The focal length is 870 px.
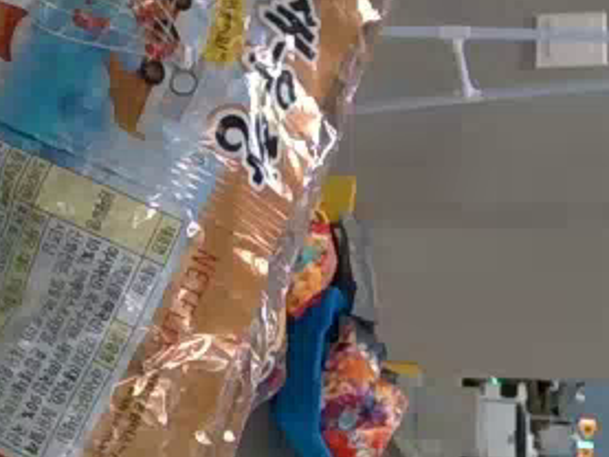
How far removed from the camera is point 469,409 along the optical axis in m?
6.209

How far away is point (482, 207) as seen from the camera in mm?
1468

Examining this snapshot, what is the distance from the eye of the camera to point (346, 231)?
1.424 metres

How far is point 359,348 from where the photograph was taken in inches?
53.34

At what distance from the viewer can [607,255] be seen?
60.12 inches

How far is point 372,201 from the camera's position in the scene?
1539 mm

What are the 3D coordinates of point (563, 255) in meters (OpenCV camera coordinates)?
(0.444, 0.044, 1.549)

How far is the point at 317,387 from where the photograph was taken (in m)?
1.261

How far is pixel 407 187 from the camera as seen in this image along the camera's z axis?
1.524 metres

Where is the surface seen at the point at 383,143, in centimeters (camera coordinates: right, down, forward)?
(13.8, -15.4, 156.2)

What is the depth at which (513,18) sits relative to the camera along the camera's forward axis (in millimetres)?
1659

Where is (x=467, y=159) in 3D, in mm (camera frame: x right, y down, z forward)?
(273, -121, 1501)
